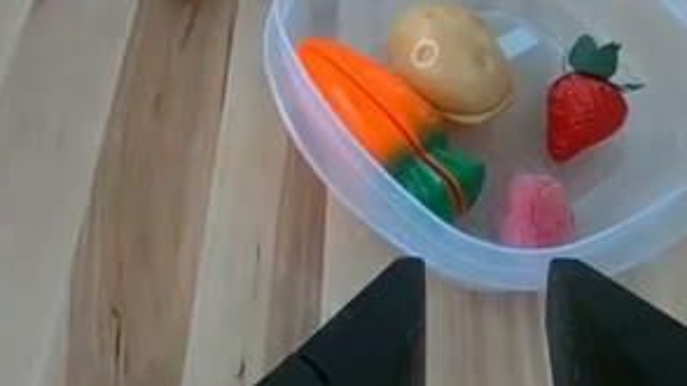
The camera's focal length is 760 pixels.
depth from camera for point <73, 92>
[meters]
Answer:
about 0.320m
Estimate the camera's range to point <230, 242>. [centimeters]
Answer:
about 28.8cm
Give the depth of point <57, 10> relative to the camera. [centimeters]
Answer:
about 34.2cm
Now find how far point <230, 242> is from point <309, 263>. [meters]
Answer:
about 0.031m
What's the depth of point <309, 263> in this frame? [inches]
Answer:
about 11.2in
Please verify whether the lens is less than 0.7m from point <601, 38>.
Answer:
yes
